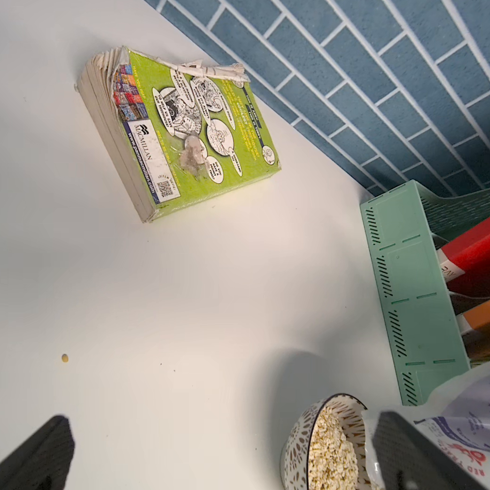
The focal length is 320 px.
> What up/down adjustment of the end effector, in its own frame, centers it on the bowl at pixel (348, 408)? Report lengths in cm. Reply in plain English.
The up/down move of the end effector in its own frame that lines it up with the bowl at pixel (348, 408) is 16.0 cm down.
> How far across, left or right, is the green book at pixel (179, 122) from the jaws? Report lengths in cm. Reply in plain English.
With respect to the gripper tips, the lateral displacement of the green book at pixel (179, 122) is 3.9 cm left.
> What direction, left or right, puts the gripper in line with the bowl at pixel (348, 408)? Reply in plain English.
To grasp the bowl at pixel (348, 408), the jaws have to slide right.
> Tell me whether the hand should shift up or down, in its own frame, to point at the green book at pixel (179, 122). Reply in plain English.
In the gripper's frame, the vertical direction toward the green book at pixel (179, 122) is up.
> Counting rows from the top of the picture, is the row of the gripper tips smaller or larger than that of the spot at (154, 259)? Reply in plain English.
The row number is larger for the gripper tips.
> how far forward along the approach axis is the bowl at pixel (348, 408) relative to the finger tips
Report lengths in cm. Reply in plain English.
The approach-axis offset between the TCP and the bowl at pixel (348, 408) is 12.2 cm.
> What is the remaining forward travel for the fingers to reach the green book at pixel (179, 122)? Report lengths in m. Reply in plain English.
Ignoring sideways offset, the green book at pixel (179, 122) is ahead of the fingertips along the gripper's axis by 0.229 m.
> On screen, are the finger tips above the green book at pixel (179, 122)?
No.
